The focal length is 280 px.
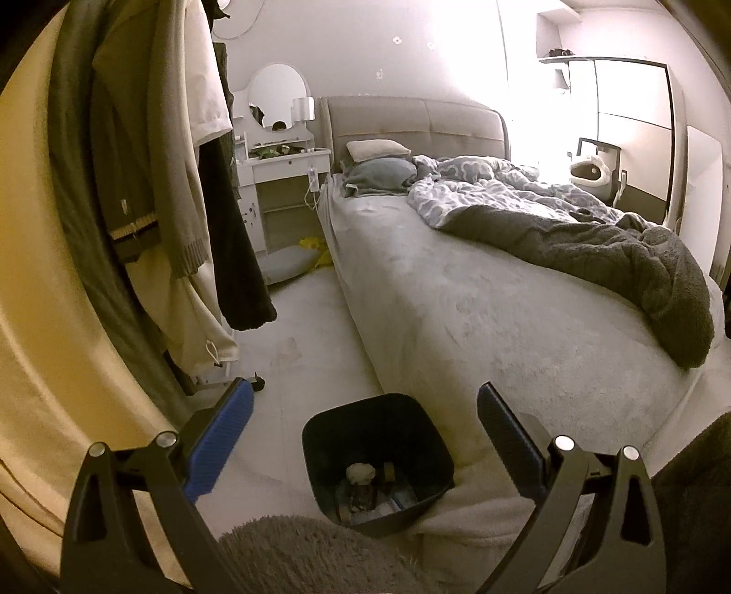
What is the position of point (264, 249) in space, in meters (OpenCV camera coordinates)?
(-0.635, -0.344, 1.714)

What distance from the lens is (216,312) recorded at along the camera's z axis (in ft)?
1.89

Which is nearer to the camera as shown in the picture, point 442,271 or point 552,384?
point 552,384

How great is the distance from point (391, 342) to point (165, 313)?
1.631 feet

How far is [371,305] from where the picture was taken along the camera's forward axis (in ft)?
2.49

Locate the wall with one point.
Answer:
[365,45]

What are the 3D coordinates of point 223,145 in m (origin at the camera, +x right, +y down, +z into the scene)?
(-0.325, -0.368, 0.523)

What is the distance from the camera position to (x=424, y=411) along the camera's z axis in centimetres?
44.7

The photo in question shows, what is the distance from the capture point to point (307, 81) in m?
1.47

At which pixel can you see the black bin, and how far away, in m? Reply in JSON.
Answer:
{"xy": [378, 461], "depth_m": 0.578}

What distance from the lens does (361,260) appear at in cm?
86.7

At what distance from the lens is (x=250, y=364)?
96.1 cm

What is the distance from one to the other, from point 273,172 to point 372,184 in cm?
64.6

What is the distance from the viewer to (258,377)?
33.57 inches

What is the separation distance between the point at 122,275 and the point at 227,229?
268 mm

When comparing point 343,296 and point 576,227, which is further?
point 343,296

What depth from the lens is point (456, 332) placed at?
1.353ft

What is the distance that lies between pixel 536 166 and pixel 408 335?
2.56m

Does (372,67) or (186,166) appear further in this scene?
(372,67)
